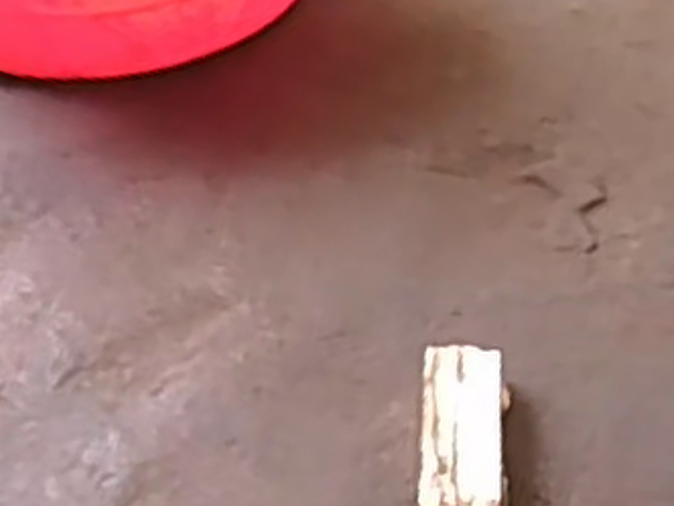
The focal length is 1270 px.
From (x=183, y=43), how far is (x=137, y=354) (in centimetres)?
38.8

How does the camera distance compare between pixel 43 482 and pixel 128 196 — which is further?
pixel 128 196

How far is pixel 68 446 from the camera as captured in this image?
1008mm

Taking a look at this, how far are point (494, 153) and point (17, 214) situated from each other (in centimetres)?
45.4

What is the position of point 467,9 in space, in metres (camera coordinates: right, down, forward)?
(0.146, -0.272, 1.398)

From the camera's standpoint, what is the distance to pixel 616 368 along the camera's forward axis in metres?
1.006

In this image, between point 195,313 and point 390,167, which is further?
point 390,167

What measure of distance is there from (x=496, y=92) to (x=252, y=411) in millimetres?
457

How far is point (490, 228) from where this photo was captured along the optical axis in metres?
1.141

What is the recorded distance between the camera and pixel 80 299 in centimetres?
112.6

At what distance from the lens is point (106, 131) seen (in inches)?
51.20

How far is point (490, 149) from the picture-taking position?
4.008 ft

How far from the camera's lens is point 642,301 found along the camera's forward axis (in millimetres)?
1053

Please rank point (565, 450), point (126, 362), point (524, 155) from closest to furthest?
1. point (565, 450)
2. point (126, 362)
3. point (524, 155)

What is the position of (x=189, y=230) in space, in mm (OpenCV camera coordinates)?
(-134, -21, 1178)

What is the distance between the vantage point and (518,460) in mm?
952

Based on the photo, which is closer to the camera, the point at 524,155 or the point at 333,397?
the point at 333,397

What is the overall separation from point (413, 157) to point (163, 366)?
12.94 inches

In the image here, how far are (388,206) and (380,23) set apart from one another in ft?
0.971

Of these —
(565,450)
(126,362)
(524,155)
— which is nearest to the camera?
(565,450)

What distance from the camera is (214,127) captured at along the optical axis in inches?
50.73

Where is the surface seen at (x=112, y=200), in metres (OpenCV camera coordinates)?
(-0.211, -0.051, 1.223)

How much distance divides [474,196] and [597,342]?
0.699 feet
